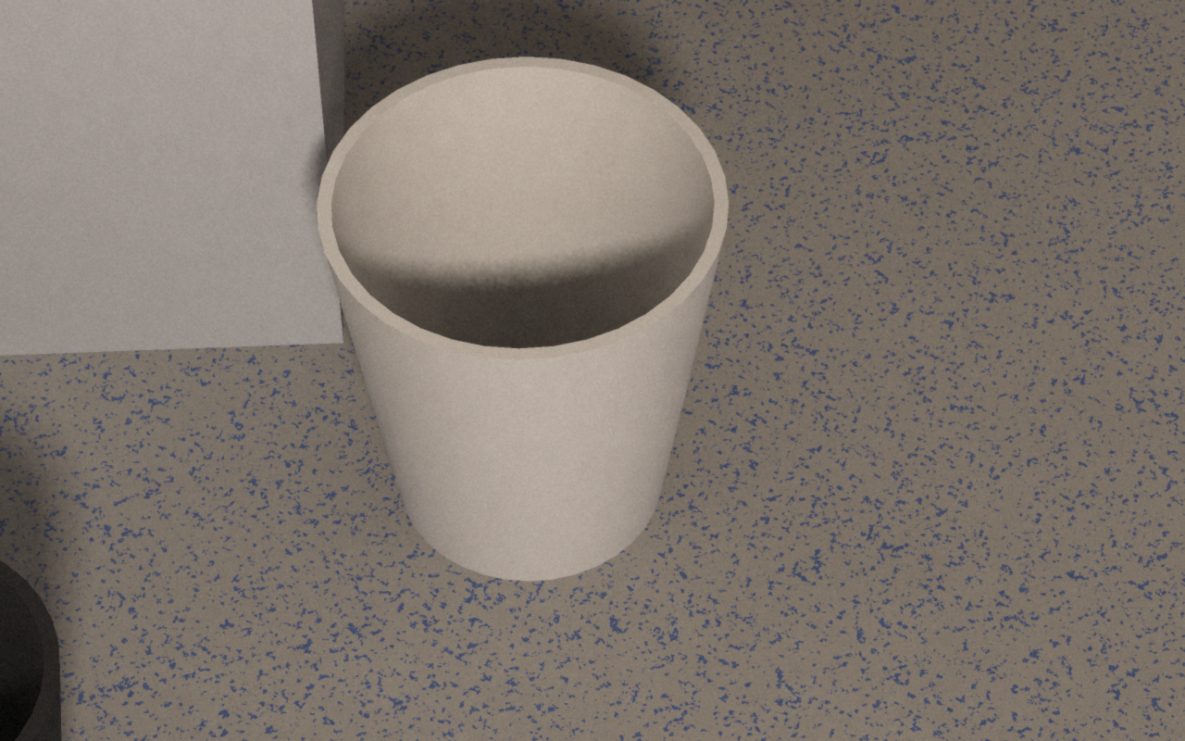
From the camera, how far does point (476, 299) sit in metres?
0.800

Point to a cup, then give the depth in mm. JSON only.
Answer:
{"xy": [525, 259], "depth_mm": 796}

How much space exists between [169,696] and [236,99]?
0.432ft

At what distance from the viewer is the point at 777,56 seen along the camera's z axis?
0.892 meters

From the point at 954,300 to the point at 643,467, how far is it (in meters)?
0.112

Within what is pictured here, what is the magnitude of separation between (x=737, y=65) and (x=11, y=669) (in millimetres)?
285

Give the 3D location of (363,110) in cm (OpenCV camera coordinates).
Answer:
(-5.8, -6.5, 88.0)

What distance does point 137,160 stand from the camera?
780 millimetres

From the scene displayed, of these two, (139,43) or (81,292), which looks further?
(81,292)

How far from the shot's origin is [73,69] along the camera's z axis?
75.7cm

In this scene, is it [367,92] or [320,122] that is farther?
[367,92]

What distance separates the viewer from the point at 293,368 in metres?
0.826

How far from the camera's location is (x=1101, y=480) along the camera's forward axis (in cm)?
80.3

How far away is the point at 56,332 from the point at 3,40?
0.096 meters

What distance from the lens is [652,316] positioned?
0.713 meters

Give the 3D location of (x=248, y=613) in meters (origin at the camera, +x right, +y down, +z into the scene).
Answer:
(-0.077, 0.054, 0.780)

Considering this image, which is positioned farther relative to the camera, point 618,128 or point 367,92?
point 367,92

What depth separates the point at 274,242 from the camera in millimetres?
802
